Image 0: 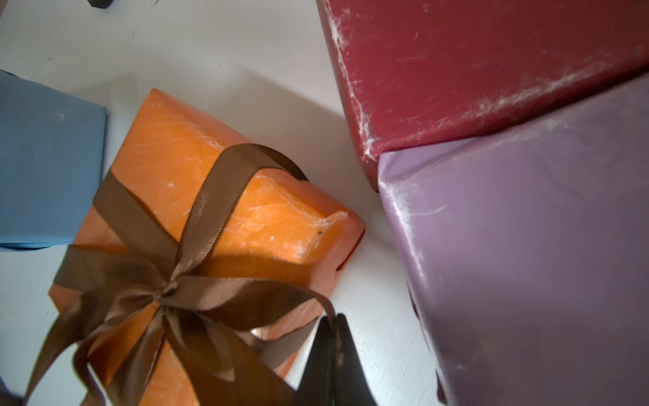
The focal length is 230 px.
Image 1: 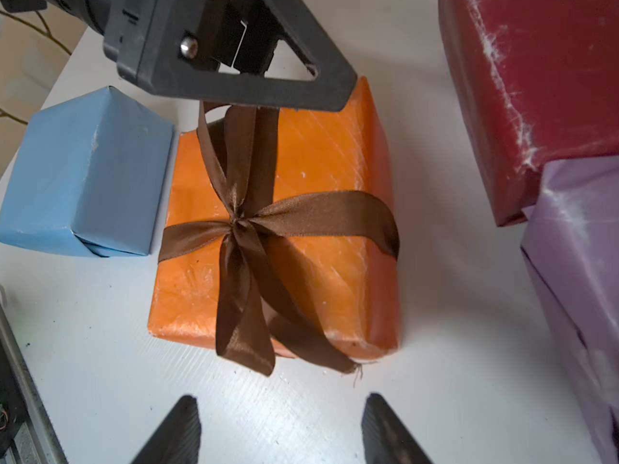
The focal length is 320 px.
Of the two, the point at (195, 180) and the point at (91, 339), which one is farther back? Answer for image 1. The point at (91, 339) is the farther one.
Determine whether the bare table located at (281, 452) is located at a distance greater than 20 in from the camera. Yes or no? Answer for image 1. No.
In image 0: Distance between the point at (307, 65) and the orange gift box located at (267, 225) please Looks like 5.9 in.
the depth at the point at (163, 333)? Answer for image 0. Approximately 3.9 in.
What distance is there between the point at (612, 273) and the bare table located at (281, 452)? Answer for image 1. About 7.8 in, straight-line.
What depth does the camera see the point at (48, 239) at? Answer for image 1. Estimated at 10.3 in.
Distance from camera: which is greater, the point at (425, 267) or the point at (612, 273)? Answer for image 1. I'd go with the point at (425, 267).
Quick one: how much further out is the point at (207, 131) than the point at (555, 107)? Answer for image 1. Approximately 1.3 in.
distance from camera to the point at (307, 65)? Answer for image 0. 7.6 in or so.
